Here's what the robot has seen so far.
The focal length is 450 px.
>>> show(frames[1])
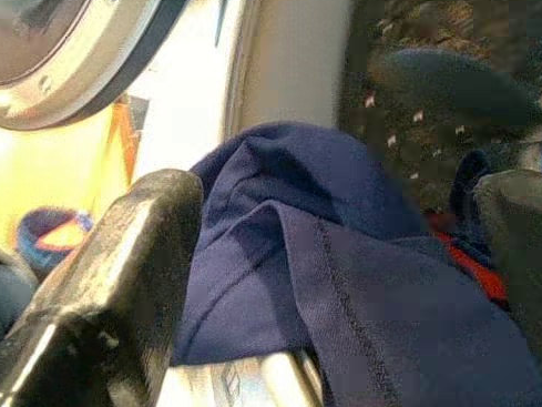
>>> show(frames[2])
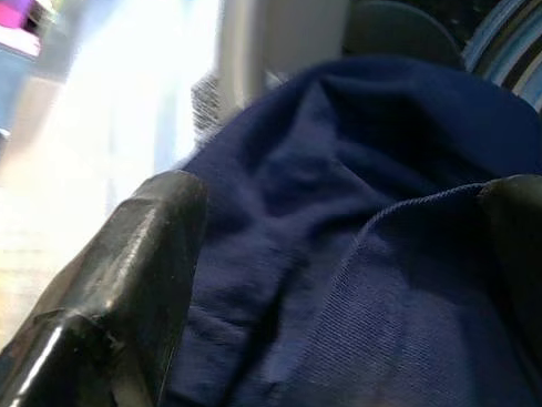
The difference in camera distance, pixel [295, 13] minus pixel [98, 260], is 13 cm.
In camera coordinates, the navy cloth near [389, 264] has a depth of 10 cm.
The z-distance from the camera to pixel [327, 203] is 12 cm.
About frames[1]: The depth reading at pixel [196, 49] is 25 cm.
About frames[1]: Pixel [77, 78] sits 28 cm from the camera.
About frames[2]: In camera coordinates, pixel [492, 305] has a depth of 10 cm.
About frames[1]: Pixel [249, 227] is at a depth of 16 cm.
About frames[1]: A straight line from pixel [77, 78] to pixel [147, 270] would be 25 cm long.
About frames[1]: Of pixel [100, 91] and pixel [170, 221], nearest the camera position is pixel [170, 221].
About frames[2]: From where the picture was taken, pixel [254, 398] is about 10 cm away.
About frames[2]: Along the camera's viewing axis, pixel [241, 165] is 12 cm out.
